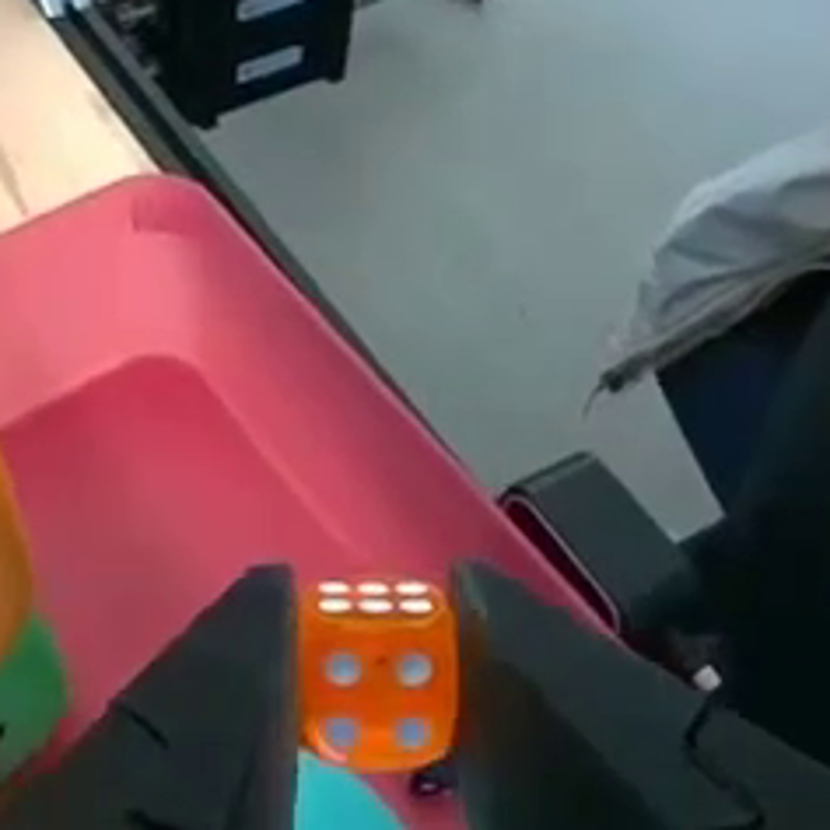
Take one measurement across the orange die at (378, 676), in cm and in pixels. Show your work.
Physical span ≈ 1.6 cm
Edges: (378, 583), (378, 768)
Span in pixels = 768 - 583 = 185 px
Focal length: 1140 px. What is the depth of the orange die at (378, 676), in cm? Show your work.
Depth = focal length × physical span / span in pixels = 1140 × 1.6 / 185 = 9.9 cm
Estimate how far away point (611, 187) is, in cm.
155.7
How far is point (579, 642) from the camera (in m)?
0.086
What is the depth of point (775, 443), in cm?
56.7
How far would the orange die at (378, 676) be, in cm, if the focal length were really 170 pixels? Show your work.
Depth = focal length × physical span / span in pixels = 170 × 1.6 / 185 = 1.5 cm
